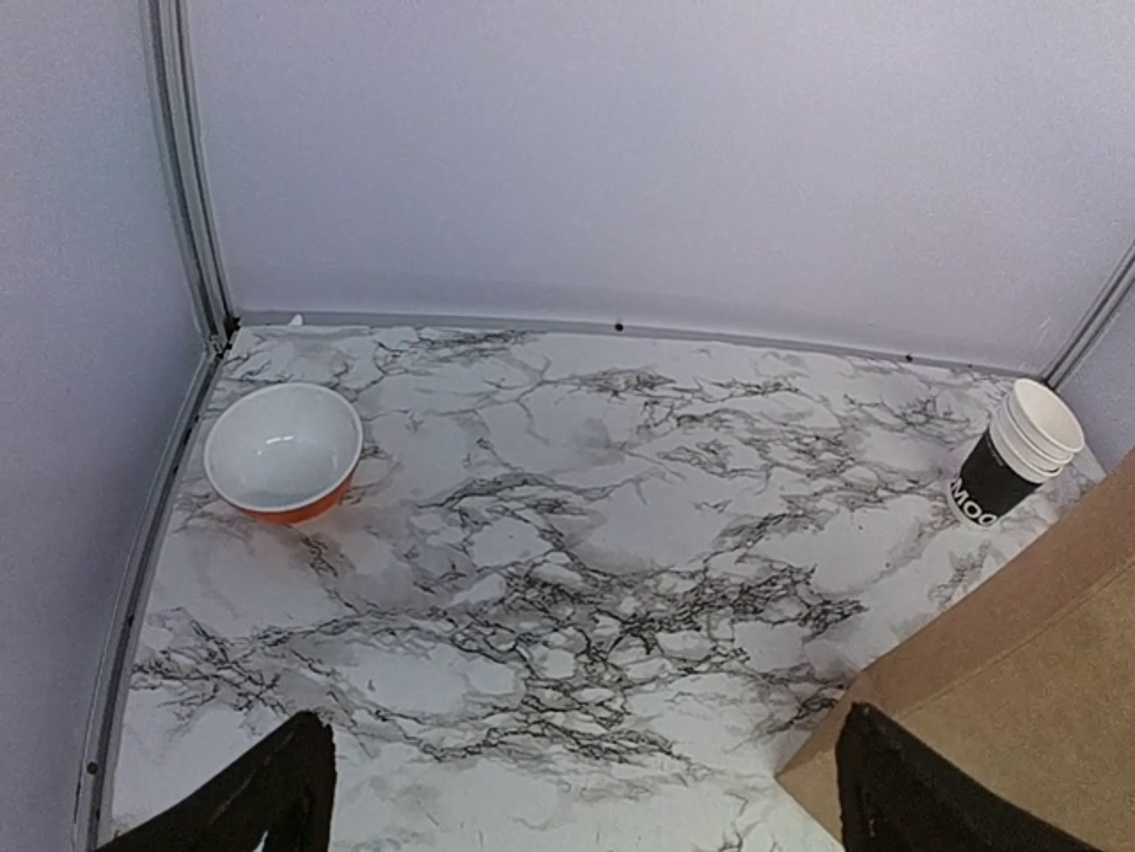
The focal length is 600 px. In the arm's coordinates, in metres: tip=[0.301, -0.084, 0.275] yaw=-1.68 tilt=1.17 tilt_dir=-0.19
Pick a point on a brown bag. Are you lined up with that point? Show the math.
Brown bag: at (1015, 684)
Spot straight below the gripper: (502, 839)
Gap right in the image ~ 0.180 m
Gap up in the image ~ 0.024 m
Image right, in the arm's axes = (cos(yaw), sin(yaw)) = (cos(-1.68), sin(-1.68)) = (-0.109, -0.994)
Image up, in the arm's axes = (-sin(yaw), cos(yaw)) = (0.994, -0.109)
Move = gap right * image right + gap up * image up = 0.180 * (-0.109, -0.994) + 0.024 * (0.994, -0.109) = (0.004, -0.182) m
New position = tip + move = (0.301, -0.084) + (0.004, -0.182) = (0.305, -0.266) m
Distance to move = sqrt(0.004**2 + (-0.182)**2) = 0.182 m
Lined up (within 0.02 m)? 0.182 >= 0.02, so no
